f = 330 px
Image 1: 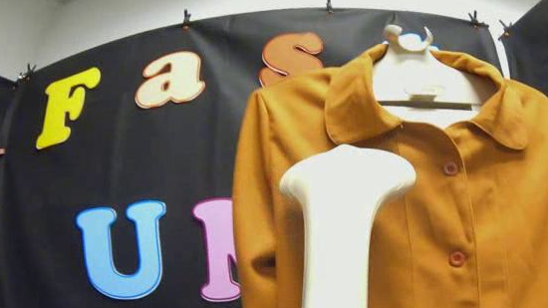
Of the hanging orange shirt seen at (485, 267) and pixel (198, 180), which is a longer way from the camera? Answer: Pixel (198, 180).
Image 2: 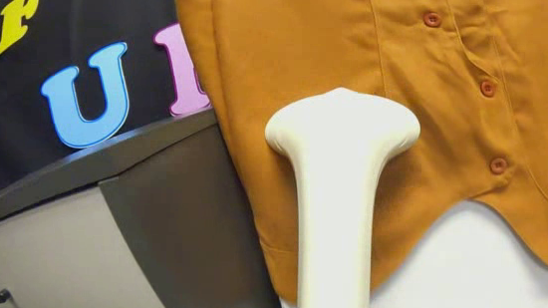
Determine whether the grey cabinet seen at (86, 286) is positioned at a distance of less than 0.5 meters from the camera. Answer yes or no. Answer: Yes.
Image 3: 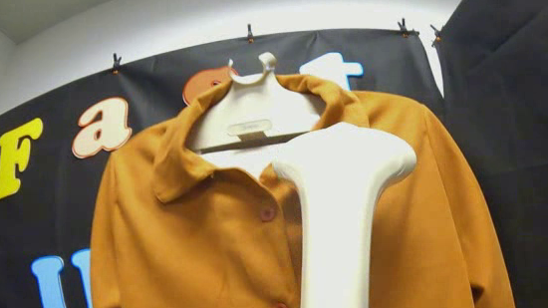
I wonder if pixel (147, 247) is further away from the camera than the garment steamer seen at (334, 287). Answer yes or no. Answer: Yes.
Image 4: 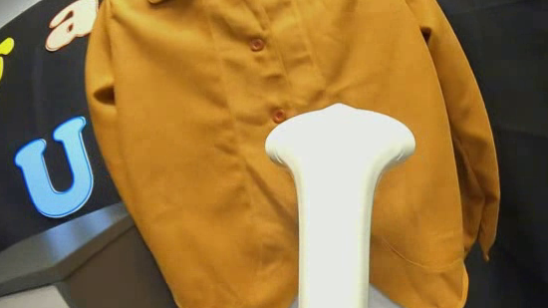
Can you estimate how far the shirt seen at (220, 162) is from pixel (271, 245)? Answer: Roughly 0.124 meters.
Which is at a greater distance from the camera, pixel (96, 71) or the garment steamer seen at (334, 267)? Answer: Pixel (96, 71).
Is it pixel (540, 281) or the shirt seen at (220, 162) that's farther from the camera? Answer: Pixel (540, 281).
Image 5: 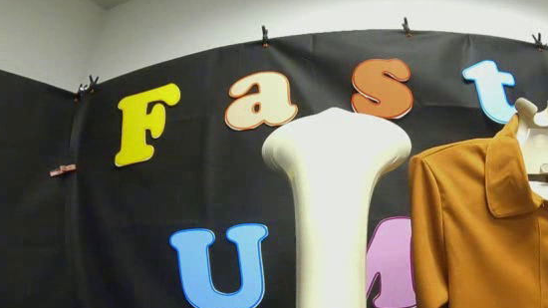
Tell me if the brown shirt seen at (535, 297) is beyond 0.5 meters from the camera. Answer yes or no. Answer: No.
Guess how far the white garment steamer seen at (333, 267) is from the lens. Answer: Roughly 0.119 meters.
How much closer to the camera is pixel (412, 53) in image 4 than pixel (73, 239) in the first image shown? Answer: 0.567 meters.
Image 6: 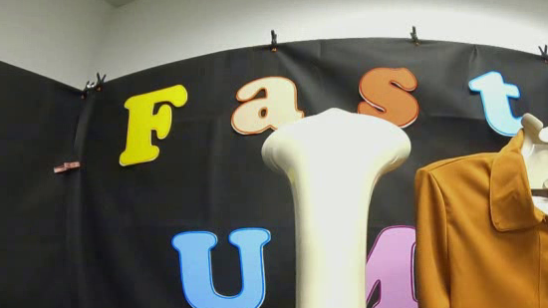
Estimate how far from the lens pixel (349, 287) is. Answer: Roughly 0.114 meters.
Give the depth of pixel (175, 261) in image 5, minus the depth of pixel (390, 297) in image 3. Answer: 0.735 meters.
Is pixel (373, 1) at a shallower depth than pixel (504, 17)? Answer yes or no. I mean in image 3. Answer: No.
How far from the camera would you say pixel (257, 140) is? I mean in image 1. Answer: Roughly 0.381 meters.
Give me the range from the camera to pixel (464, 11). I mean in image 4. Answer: Roughly 0.760 meters.
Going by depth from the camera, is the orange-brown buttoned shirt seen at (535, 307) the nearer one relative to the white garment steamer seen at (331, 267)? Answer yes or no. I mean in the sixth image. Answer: No.
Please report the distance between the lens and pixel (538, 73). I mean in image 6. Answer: Roughly 1.002 meters.
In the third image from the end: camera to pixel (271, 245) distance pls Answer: Roughly 0.360 meters.
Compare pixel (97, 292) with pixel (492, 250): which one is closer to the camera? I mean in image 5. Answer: Pixel (492, 250).
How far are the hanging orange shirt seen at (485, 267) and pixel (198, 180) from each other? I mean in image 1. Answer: Roughly 0.815 meters.
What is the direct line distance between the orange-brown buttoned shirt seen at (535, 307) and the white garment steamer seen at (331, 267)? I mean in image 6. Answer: Roughly 0.416 meters.
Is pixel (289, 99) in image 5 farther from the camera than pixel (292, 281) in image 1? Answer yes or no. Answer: Yes.
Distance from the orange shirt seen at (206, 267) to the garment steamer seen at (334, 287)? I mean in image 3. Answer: Roughly 0.229 meters.
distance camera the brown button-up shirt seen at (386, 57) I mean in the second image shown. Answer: Roughly 0.274 meters.
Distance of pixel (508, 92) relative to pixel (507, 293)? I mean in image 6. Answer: Roughly 0.994 meters.
